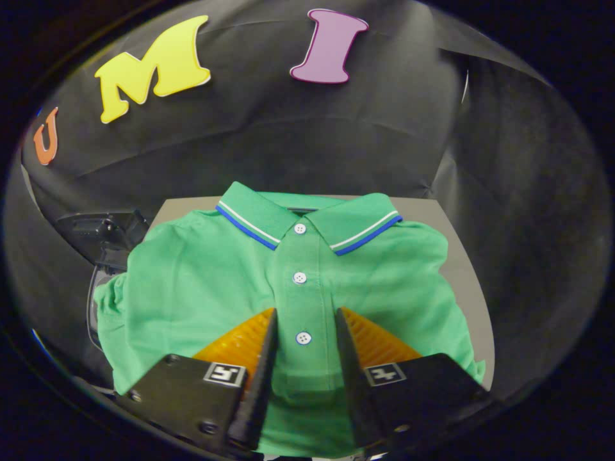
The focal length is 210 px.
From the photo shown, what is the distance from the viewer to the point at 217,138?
45.1 centimetres

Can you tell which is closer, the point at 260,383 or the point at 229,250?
the point at 260,383

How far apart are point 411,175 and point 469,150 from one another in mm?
213

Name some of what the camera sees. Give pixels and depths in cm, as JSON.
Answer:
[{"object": "folded green knit polo shirt", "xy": [305, 288], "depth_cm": 13.0}]

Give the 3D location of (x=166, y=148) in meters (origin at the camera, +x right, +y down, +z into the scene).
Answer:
(-0.393, -0.264, 0.429)

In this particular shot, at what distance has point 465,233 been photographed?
0.433 m

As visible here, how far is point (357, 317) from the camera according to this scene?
0.112m

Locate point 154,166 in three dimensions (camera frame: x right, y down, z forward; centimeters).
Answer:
(-46.5, -22.5, 46.6)

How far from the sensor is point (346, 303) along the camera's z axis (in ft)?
0.411

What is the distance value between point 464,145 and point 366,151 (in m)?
0.278

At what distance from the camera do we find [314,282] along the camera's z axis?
0.133 m

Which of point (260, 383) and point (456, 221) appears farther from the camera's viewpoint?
point (456, 221)

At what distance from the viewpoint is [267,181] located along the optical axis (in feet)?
2.006

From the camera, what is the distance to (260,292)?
0.134m

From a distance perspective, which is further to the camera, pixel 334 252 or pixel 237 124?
pixel 237 124

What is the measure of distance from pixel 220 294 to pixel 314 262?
0.237 feet

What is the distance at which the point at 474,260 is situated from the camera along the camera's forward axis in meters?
0.404

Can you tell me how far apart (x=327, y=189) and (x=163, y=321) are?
608mm
